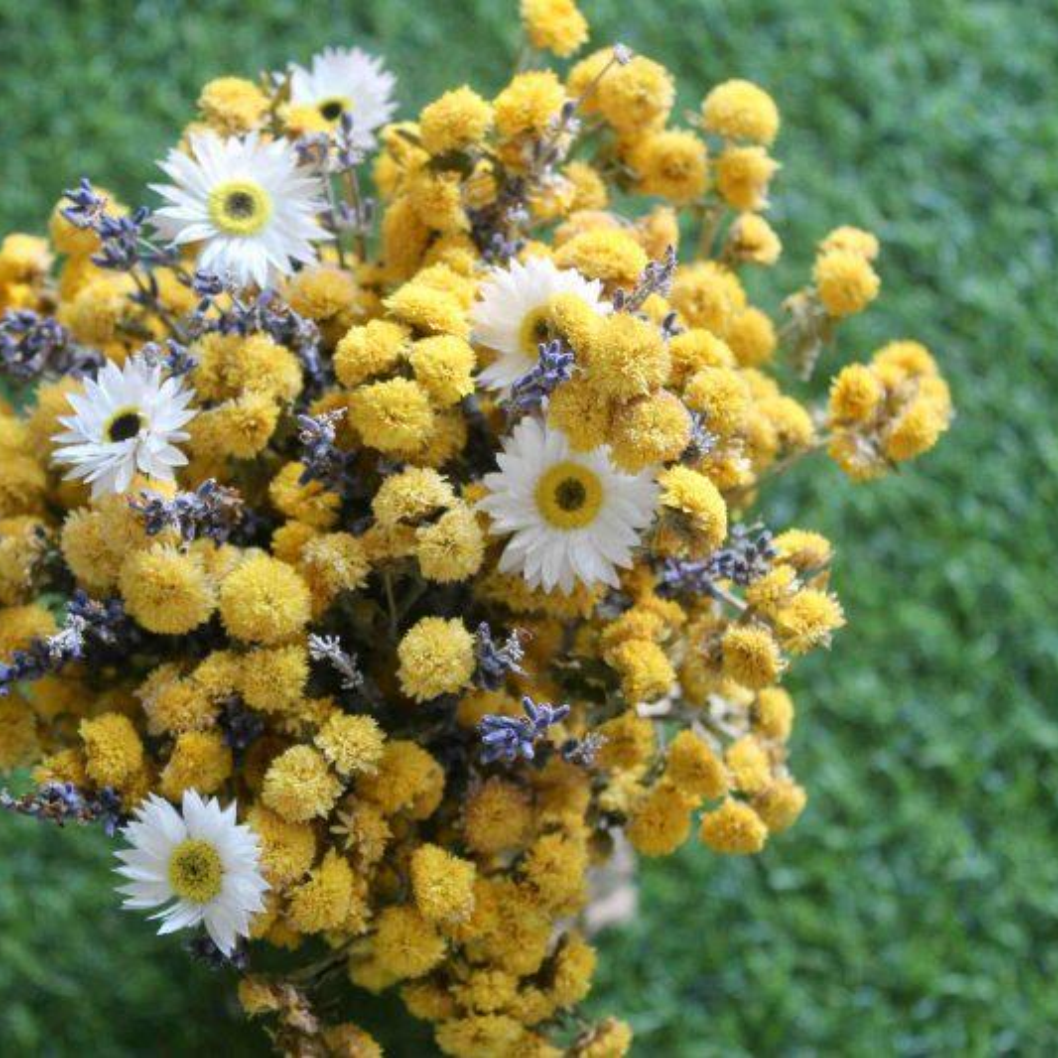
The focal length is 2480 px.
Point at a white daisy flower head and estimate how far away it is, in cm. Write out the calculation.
Position in the image: (564, 509)
Edges: (499, 461), (630, 556)
Apparent span = √((630 - 499)² + (556 - 461)²) = 162 px
Real span ≈ 3.7 cm
Distance = focal length × real span / apparent span = 2480 × 3.7 / 162 = 56.6 cm
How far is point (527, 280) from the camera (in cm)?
56.0
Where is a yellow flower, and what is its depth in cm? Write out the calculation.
Position in the image: (102, 542)
Edges: (80, 584), (124, 495)
Apparent span = √((124 - 80)² + (584 - 495)²) = 99 px
Real span ≈ 2.3 cm
Distance = focal length × real span / apparent span = 2480 × 2.3 / 99 = 57.6 cm
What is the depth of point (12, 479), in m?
0.600
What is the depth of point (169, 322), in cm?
60.3
